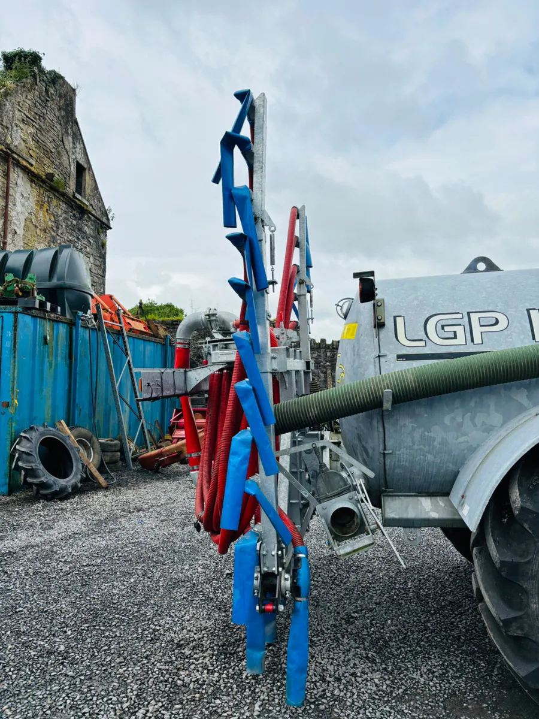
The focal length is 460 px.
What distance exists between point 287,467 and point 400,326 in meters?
0.84

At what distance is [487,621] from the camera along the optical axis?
1725mm

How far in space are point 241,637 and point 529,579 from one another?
142 centimetres

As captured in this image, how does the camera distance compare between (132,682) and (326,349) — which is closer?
(132,682)

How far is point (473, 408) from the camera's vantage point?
6.33 ft

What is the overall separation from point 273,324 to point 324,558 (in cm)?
184

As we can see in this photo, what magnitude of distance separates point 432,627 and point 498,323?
164cm

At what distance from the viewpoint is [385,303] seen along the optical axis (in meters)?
2.14

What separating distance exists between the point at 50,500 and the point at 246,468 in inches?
178

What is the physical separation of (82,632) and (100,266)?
14.2 m

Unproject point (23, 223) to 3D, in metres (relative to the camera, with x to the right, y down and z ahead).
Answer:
(-6.20, -3.44, 11.60)

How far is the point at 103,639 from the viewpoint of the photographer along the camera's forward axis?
7.72 ft

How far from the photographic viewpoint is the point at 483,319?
2.05 metres

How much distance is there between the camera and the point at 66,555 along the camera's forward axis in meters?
3.60

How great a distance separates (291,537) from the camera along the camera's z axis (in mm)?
1862

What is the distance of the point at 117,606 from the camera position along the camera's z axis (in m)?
2.71

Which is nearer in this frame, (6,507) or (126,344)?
(6,507)

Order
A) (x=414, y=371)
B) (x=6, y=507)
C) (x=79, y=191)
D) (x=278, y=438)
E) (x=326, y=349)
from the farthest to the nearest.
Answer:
1. (x=79, y=191)
2. (x=326, y=349)
3. (x=6, y=507)
4. (x=278, y=438)
5. (x=414, y=371)

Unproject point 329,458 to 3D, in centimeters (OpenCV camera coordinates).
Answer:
(31, 51, 239)

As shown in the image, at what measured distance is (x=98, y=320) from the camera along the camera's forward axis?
7.06 metres

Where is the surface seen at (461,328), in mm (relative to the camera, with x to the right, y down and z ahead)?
(856, -140, 2051)

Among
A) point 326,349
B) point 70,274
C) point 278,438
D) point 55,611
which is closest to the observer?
point 278,438

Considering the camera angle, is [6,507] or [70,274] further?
[70,274]
